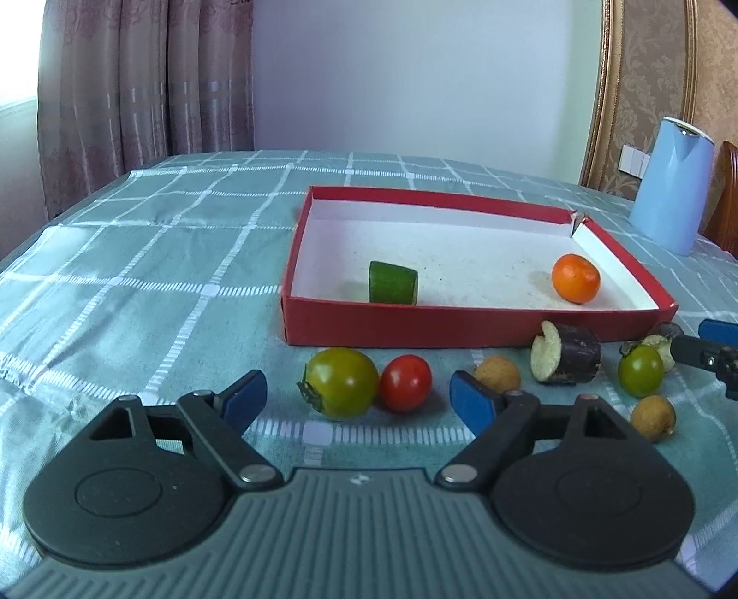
3D distance between the spot at (497,446) and the spot at (290,225): 29.3 centimeters
the spot at (290,225) to the spot at (85,361) depth separation: 16.8 centimeters
front-most of the spot at (231,362), the spot at (271,72): the spot at (231,362)
measured depth of the spot at (361,290): 24.3 centimeters
distance camera to the spot at (497,446): 6.9 centimeters
estimated depth of the spot at (244,325): 20.4 centimeters
